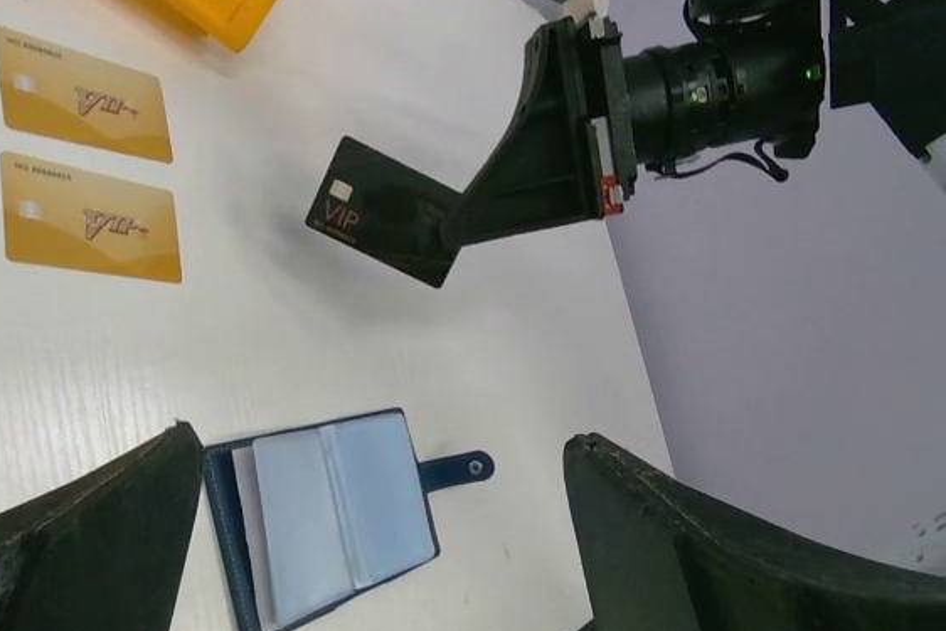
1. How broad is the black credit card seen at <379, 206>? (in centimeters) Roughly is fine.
around 7 centimeters
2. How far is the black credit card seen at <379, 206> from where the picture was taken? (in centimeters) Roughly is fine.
around 37 centimeters
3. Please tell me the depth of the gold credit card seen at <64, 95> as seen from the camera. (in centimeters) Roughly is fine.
around 33 centimeters
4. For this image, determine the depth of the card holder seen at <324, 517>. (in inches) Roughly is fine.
around 14 inches
